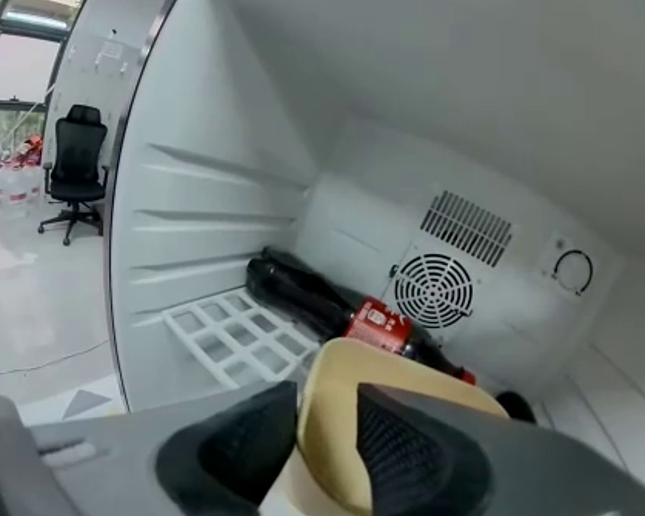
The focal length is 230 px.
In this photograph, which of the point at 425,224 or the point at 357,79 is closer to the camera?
the point at 357,79

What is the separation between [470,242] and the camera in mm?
212

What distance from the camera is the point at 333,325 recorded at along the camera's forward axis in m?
0.203

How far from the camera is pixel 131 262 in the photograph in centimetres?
13.1

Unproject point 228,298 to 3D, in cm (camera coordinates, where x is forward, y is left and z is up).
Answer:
(22.8, 9.7, -4.1)

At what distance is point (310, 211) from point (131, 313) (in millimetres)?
213

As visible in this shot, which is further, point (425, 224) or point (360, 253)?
point (360, 253)

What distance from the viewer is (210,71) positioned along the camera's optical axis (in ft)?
0.366

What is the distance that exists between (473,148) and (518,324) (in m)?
0.181

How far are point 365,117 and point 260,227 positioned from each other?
6.40 inches

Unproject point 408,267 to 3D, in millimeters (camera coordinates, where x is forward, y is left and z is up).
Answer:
(240, -93, -10)

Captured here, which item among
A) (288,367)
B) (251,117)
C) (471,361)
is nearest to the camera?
(251,117)

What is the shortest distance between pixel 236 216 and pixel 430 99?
17.9 cm

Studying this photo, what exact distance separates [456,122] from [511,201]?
102 millimetres

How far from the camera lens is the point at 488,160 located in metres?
0.179

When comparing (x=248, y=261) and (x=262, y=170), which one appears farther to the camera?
(x=248, y=261)

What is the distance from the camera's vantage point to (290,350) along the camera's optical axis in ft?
0.638

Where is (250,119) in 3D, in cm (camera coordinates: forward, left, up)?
(15.5, 5.4, 10.3)

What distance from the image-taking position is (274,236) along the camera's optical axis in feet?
0.840

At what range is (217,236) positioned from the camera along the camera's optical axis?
18.8 cm

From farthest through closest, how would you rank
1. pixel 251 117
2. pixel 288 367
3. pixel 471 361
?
pixel 471 361 > pixel 288 367 > pixel 251 117

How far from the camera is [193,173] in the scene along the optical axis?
0.142 m

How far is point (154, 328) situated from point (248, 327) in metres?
0.081
